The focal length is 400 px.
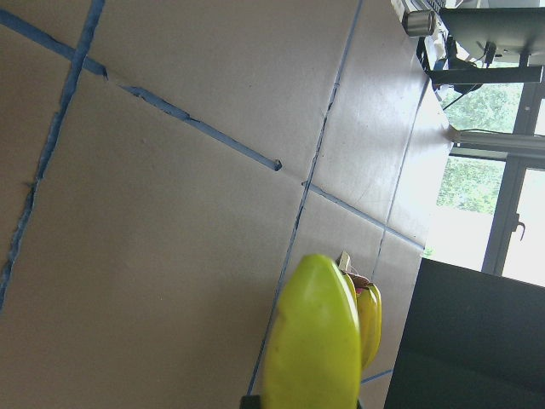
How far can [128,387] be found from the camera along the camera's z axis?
1.394ft

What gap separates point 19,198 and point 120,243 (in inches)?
4.03

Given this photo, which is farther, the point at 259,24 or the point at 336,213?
the point at 336,213

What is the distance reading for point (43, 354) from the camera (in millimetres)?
344

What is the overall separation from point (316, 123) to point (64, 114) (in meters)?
0.393

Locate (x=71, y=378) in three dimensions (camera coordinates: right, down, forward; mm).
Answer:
(-189, 161, 369)

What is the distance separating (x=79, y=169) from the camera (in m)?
0.340

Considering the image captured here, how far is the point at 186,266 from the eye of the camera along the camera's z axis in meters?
0.461

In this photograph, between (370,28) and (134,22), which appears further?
(370,28)

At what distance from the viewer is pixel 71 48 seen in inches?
12.48

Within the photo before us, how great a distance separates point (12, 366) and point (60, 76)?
0.789 feet

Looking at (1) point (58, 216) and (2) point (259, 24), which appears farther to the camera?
(2) point (259, 24)

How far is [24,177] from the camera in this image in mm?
306

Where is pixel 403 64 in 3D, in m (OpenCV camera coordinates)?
(0.286, -0.313, 0.870)

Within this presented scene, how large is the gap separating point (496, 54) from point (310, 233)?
2.719ft

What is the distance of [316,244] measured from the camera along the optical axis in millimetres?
702

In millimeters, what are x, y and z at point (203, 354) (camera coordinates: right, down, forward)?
(-90, 190, 513)

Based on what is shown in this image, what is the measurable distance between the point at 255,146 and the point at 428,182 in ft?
2.729

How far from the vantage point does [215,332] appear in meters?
0.524

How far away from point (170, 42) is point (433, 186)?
1049mm

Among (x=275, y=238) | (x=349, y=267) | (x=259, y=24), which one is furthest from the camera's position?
(x=349, y=267)

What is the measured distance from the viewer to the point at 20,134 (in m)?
0.299

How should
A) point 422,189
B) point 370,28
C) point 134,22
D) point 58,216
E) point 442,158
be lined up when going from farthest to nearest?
point 442,158 > point 422,189 > point 370,28 > point 134,22 > point 58,216
